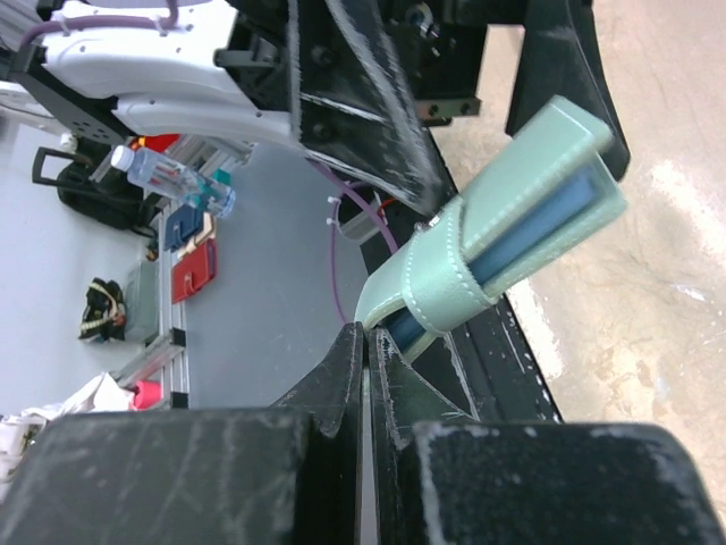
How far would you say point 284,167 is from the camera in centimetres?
67.5

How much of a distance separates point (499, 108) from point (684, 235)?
0.714 feet

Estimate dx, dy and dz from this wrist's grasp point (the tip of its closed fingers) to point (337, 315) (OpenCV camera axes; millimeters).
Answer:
(-39, 23, 370)

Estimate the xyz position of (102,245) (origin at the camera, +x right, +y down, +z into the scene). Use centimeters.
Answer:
(-162.1, -20.2, 266.1)

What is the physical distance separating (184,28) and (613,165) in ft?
1.025

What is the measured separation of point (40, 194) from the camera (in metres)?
2.536

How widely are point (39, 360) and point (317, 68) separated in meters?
2.596

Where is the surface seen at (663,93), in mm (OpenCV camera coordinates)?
(233, -149, 353)

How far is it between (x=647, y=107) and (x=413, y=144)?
12.33 inches

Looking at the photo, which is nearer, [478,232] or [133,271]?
[478,232]

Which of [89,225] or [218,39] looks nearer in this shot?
[218,39]

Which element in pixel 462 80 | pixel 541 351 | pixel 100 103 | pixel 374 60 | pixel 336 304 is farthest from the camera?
pixel 336 304

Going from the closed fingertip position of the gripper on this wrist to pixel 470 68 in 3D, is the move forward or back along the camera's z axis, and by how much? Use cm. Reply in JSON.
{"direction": "forward", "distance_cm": 7.9}

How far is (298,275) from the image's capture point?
0.585 m

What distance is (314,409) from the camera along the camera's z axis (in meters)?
0.078

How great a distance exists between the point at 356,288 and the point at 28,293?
8.081 feet

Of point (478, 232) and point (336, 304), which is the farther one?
point (336, 304)

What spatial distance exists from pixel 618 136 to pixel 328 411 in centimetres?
17.3

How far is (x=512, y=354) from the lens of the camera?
378mm

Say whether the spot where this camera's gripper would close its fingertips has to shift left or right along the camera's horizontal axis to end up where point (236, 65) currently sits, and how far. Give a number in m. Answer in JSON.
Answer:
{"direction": "left", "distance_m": 0.092}

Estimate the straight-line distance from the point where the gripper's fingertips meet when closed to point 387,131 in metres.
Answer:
0.071

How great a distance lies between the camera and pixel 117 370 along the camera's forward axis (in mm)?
820

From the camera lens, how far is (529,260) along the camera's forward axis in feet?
0.395

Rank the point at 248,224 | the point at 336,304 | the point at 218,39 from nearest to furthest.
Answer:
the point at 218,39 < the point at 336,304 < the point at 248,224

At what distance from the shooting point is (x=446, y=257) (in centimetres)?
12.3

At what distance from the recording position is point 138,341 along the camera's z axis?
253.6cm

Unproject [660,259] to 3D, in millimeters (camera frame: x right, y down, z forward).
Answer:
(213, -15, 325)
